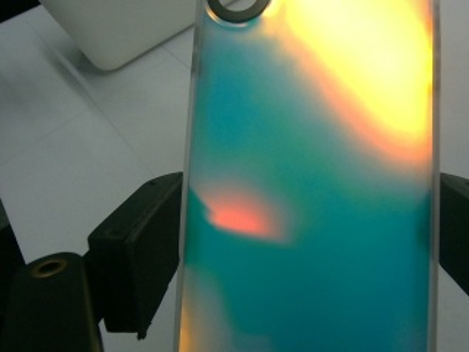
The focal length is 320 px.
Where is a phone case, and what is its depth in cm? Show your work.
Location: (308, 266)
Opposite edges: (186, 176), (436, 176)
Size in the image = 436 - 186 = 250 px
Real size ~ 6.5 cm
Distance = focal length * real size / size in the image = 320 * 6.5 / 250 = 8.3 cm
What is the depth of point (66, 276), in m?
0.058
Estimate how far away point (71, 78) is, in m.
0.339
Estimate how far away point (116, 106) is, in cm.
30.6
